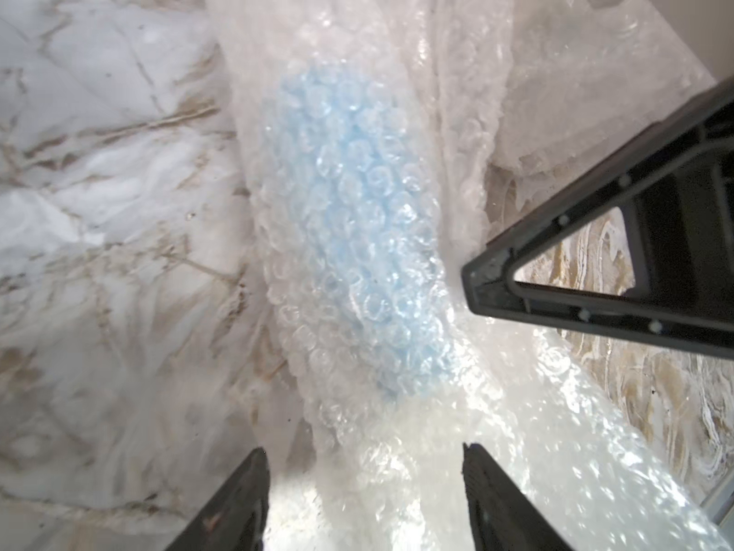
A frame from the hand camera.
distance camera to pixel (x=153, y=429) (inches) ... 4.9
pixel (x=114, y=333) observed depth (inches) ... 4.9
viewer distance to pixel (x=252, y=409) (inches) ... 5.3
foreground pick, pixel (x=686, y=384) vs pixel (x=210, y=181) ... pixel (x=210, y=181)
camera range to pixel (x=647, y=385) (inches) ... 8.9
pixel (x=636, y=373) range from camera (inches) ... 8.8
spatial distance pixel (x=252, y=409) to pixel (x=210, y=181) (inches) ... 3.9
